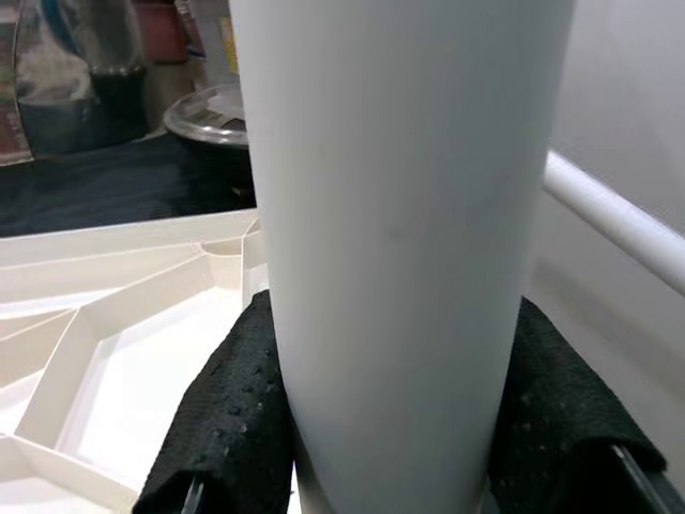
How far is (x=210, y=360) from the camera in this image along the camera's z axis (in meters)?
0.07

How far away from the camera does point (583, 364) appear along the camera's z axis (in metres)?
0.06

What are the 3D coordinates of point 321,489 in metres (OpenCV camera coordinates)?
(-0.004, 0.037, 0.069)

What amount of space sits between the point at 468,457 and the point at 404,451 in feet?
0.04

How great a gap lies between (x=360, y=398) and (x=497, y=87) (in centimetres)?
4.2

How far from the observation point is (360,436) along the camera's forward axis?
0.198 ft

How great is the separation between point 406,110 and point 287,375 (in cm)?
3.9

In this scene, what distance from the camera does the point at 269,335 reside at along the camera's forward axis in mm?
70

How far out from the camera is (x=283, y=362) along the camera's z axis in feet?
0.21

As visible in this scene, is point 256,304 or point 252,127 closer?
point 252,127

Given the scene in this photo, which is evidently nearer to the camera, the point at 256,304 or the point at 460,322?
the point at 460,322

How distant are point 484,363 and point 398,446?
0.65 inches

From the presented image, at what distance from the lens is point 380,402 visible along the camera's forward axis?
0.06 m

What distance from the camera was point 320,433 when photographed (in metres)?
0.06

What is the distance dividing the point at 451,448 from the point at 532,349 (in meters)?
0.02

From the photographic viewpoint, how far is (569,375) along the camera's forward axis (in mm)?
61

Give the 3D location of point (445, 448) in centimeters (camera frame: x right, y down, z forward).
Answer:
(1.4, 2.7, 6.2)

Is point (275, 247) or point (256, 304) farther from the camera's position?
point (256, 304)

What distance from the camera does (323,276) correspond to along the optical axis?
5.4 centimetres

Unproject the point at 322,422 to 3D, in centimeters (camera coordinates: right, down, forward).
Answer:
(-0.3, 2.4, 6.2)
